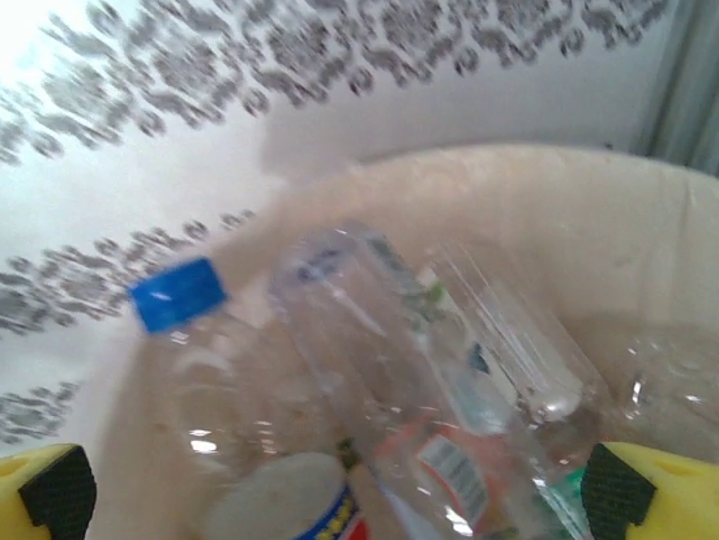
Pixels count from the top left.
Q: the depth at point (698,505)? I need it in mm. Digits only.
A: 69
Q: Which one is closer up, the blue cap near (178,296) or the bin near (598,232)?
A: blue cap
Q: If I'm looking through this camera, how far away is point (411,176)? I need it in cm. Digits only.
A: 25.0
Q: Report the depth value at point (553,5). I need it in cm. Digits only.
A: 27.4
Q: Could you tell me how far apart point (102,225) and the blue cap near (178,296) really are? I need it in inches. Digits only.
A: 7.3
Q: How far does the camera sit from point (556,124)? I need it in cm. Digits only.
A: 32.3
